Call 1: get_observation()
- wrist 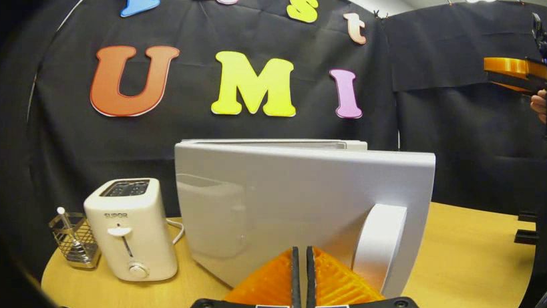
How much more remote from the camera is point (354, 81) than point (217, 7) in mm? About 315 mm.
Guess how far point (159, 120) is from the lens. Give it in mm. About 608 mm.
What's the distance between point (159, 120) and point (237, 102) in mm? About 284 mm.
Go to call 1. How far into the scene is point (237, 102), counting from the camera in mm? About 741 mm.
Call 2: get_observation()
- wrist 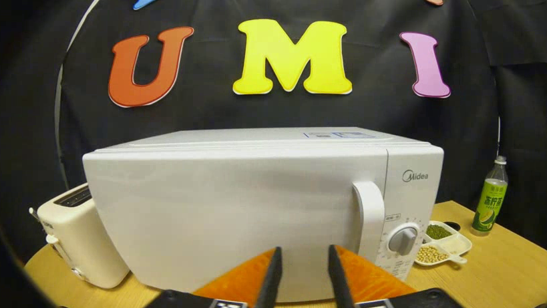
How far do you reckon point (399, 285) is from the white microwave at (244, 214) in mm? About 131 mm.
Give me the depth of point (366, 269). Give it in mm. About 94 mm.
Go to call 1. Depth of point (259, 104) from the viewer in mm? About 783 mm.
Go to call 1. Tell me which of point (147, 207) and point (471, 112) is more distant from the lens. Point (471, 112).
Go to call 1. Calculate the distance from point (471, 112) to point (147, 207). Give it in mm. About 1305 mm.
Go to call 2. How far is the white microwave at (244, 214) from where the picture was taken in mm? About 171 mm.
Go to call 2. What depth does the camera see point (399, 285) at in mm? About 71 mm.
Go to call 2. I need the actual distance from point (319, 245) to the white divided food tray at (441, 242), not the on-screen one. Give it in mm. About 315 mm.
